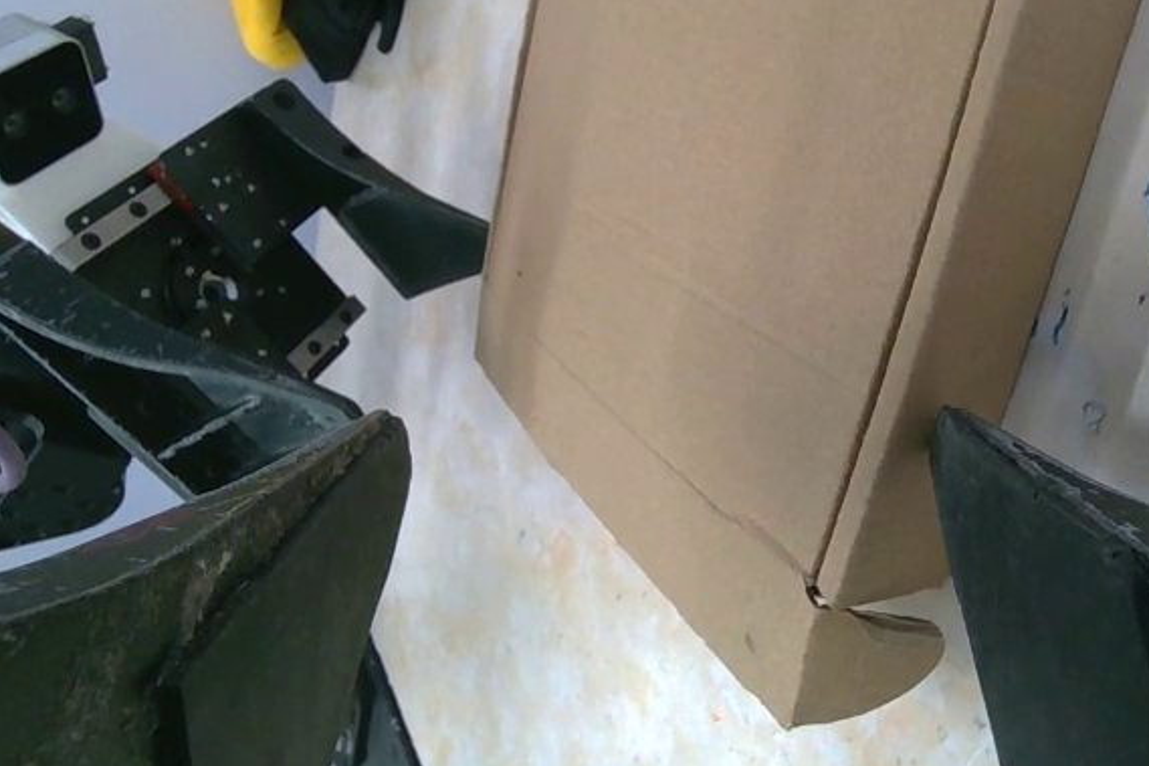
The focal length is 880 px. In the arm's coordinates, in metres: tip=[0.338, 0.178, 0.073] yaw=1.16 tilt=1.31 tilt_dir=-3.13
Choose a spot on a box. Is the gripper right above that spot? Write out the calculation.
Box: at (820, 57)
Going straight down, the gripper lands at: (784, 432)
Error right in the picture ≈ 0.016 m
Error up in the picture ≈ 0.068 m
Picture right, in the arm's axes = (cos(yaw), sin(yaw)) = (cos(1.16), sin(1.16)) = (0.399, 0.917)
Picture up, in the arm's axes = (-sin(yaw), cos(yaw)) = (-0.917, 0.399)
Move = error right × picture right + error up × picture up = 0.016 × (0.399, 0.917) + 0.068 × (-0.917, 0.399) = (-0.056, 0.042) m
New position = tip + move = (0.338, 0.178) + (-0.056, 0.042) = (0.282, 0.220) m
Distance to move = √((-0.056)² + 0.042²) = 0.070 m
Lined up (within 0.02 m)? 0.070 ≥ 0.02, so no
